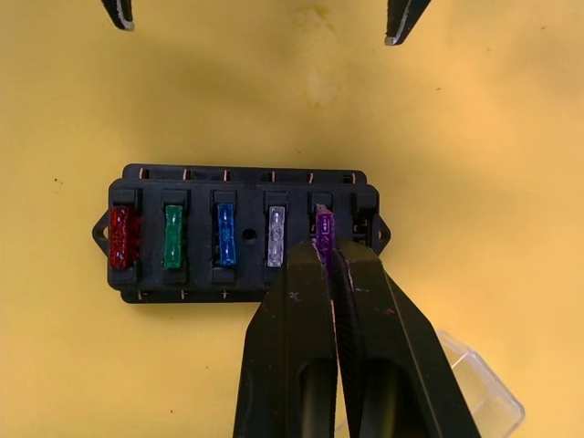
From the viewpoint of this photo, the small purple plastic fuse located at column 322, row 228 is 10.4 centimetres away.
Comparing how far the surface at column 317, row 191 and the surface at column 277, row 315 are from the camera, the nearer is the surface at column 277, row 315.
The surface at column 244, row 172 appears at a camera distance of 12.8 centimetres.
The picture puts the surface at column 207, row 172 at a depth of 12.7 centimetres.
The z-distance from the camera to the surface at column 154, row 331 is 13.7 centimetres.
The surface at column 141, row 78 has a depth from the camera of 13.6 centimetres.
From the lens, the surface at column 275, row 330 is about 6.3 centimetres away.
